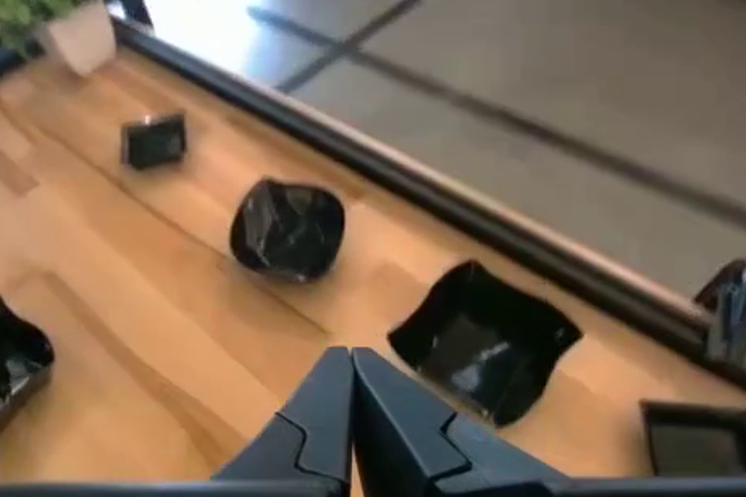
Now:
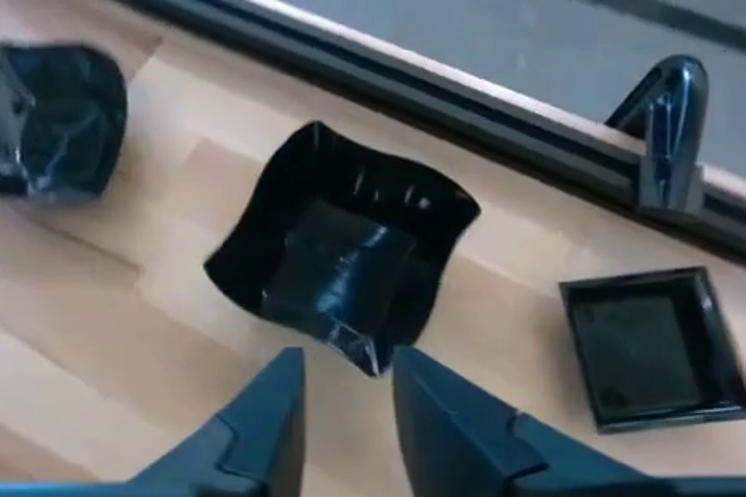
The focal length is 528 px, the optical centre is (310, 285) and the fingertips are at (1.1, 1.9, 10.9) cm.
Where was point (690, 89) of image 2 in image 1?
out of view
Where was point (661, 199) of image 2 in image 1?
[724, 354]
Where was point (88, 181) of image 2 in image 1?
[307, 273]
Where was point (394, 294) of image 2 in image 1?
[510, 387]
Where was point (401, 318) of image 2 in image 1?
[513, 404]
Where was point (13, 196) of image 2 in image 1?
[254, 273]
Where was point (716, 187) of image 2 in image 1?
out of view
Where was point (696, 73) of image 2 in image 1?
out of view
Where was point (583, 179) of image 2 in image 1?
[665, 334]
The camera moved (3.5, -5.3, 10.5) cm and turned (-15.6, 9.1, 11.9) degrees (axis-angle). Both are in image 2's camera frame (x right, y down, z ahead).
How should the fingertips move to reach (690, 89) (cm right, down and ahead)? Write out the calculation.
In image 1: out of view, so can't triangulate
Depth by eye ~ 21.5 cm
Right of the camera ~ 15.7 cm
Down from the camera ~ -8.1 cm
Offset = (right, down, depth) - fingertips = (15.7, -8.1, 21.5) - (1.1, 1.9, 10.9) = (14.6, -10.0, 10.6) cm
If I closed now, would that point be between the fingertips? no
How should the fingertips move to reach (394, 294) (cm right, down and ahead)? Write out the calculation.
In image 1: (510, 387)
Lens distortion: small
Corrected for the turn = (510, 387) rotated by (15.6, -9.1, -11.9) degrees = (419, 209)
Disparity in y = 209 - 294 = -85 px
Pixels from centre = 209 - 285 = -76 px
Depth = (focal length * move down - pixels from centre * move ahead) / disparity = (528 * (-5.3) - (-76) * 10.5) / (-85) = (-2798.4 - (-798)) / (-85) = -2000.4 / (-85) = 23.5 cm
Right of the camera = (x - centre x) * depth / focal length = (394 - 310) * 23.5 / 528 = 3.7 cm
Down from the camera = (y - centre y) * depth / focal length = (294 - 285) * 23.5 / 528 = 0.4 cm
Offset = (right, down, depth) - fingertips = (3.7, 0.4, 23.5) - (1.1, 1.9, 10.9) = (2.6, -1.5, 12.6) cm
If I closed now, would that point be between the fingertips? no
